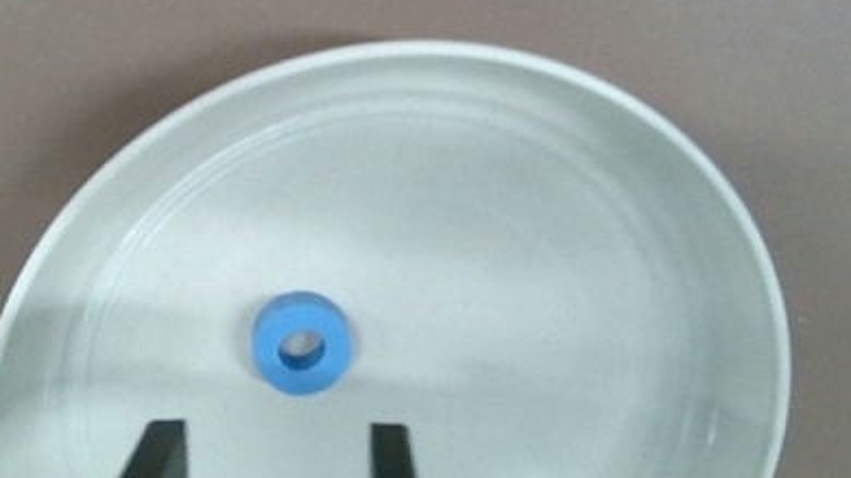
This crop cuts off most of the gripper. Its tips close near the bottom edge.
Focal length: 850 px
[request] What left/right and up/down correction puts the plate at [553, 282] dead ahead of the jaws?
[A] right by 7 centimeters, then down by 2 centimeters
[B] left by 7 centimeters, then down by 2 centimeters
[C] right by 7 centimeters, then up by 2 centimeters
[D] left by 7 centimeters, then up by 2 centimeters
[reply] C
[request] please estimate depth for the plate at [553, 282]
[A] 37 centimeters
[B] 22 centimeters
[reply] B
